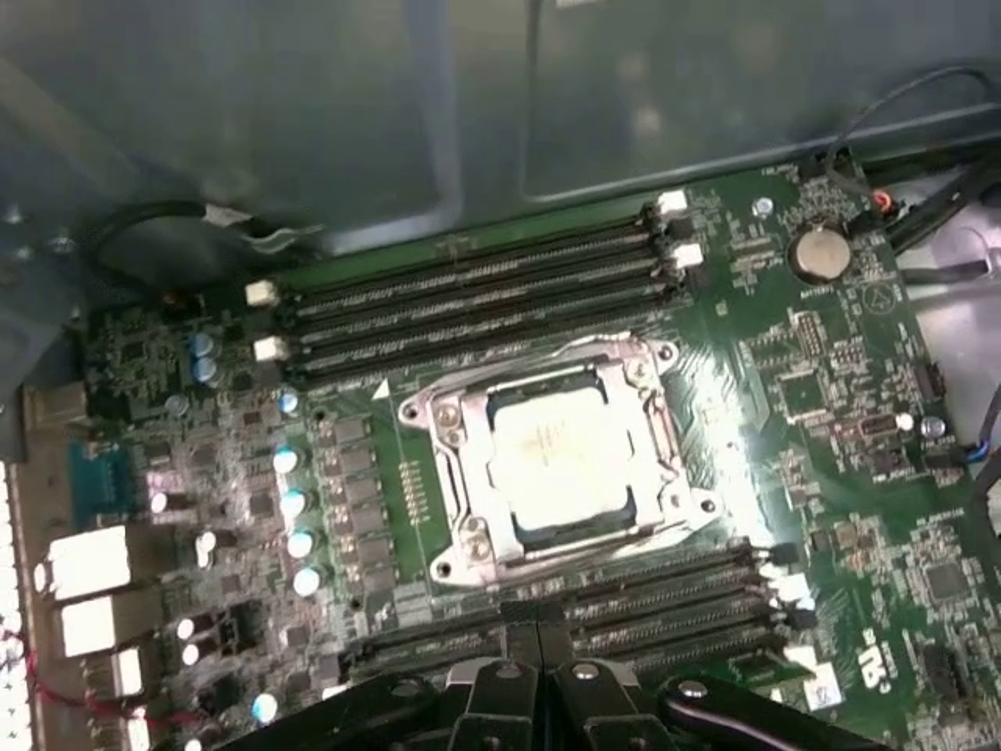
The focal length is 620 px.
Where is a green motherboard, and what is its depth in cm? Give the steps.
Location: (651, 410)
Endpoints: (165, 610), (954, 440)
Size in pixels = sqrt((954 - 165)^2 + (610 - 440)^2) = 807 px
Physical size: about 28.4 cm
Depth = focal length * physical size / size in pixels = 620 * 28.4 / 807 = 21.8 cm
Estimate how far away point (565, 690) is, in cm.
10.3
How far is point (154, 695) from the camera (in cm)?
19.7
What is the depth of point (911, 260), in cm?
24.9
